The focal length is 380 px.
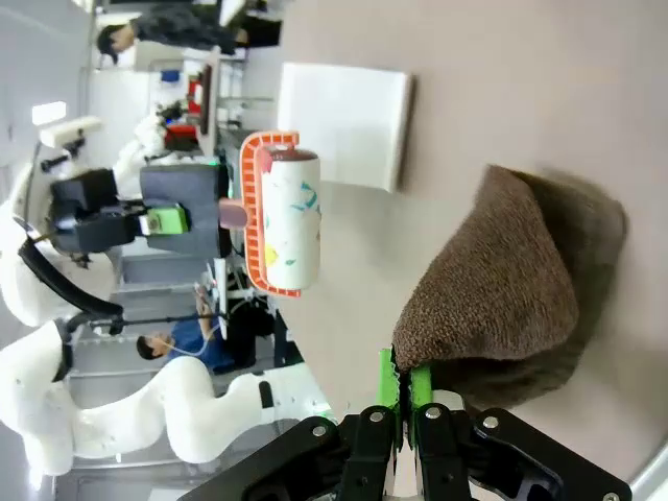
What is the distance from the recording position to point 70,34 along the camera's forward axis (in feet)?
10.111

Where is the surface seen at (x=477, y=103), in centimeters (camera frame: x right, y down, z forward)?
(10.1, -10.7, 23.0)

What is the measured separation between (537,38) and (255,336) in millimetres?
2506

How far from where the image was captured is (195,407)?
63.3 centimetres

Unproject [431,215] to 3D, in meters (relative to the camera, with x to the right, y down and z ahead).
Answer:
(0.081, -0.036, 0.290)

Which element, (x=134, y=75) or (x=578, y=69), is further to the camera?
(x=134, y=75)

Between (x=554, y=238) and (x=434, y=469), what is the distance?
0.156 metres

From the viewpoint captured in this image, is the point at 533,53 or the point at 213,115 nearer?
the point at 533,53

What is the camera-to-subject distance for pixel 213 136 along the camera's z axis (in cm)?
178.2

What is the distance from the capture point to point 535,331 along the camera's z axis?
136 millimetres

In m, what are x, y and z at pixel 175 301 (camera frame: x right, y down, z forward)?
(-1.923, 0.497, 4.541)

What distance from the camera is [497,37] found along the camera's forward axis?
20.2 centimetres

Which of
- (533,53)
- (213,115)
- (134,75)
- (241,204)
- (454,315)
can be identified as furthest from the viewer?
(134,75)

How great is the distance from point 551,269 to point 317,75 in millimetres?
255

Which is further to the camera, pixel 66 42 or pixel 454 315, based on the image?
pixel 66 42

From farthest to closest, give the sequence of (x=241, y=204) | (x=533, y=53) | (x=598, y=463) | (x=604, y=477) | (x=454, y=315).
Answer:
(x=241, y=204), (x=533, y=53), (x=598, y=463), (x=454, y=315), (x=604, y=477)

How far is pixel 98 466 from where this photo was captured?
2.617 meters

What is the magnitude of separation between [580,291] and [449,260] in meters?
0.090

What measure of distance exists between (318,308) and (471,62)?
1.256ft

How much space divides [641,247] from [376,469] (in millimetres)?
156

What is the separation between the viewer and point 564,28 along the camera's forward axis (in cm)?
15.5

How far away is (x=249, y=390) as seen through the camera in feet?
2.317

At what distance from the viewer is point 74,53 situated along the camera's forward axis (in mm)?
3331
